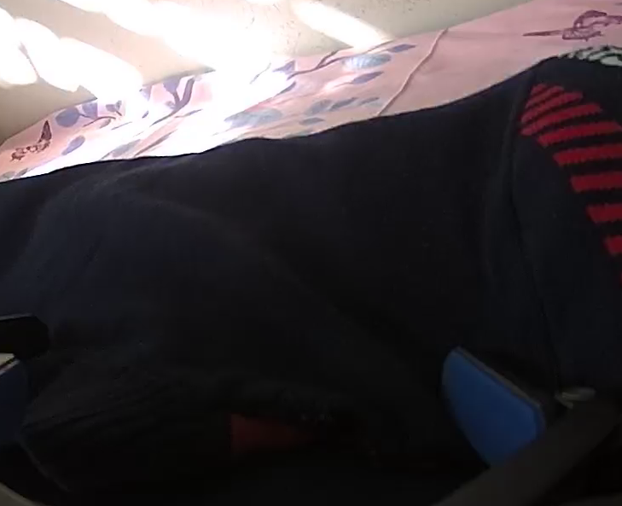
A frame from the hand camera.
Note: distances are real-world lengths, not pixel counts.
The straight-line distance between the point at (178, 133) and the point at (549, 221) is 42.0 centimeters.
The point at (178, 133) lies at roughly 52.4 centimeters from the camera.
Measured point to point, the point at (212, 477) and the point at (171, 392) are 2.7 centimeters apart.
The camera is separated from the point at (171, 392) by 16.7 centimeters.
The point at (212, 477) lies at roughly 16.7 centimeters from the camera.
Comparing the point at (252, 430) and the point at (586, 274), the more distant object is the point at (252, 430).
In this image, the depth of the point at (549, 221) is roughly 15.2 centimeters.
